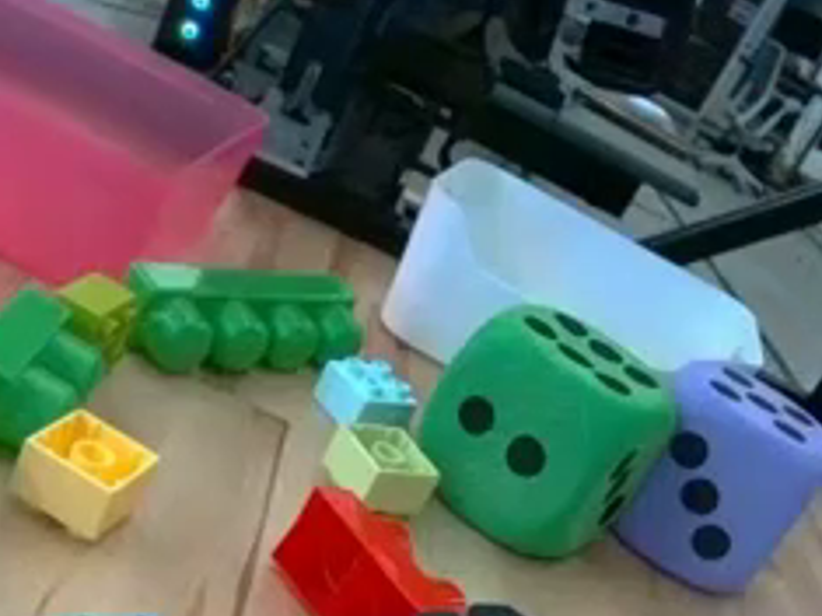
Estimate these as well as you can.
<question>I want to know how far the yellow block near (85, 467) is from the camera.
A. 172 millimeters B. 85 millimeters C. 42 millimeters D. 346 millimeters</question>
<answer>D.</answer>
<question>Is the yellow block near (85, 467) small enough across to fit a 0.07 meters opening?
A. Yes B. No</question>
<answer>A.</answer>
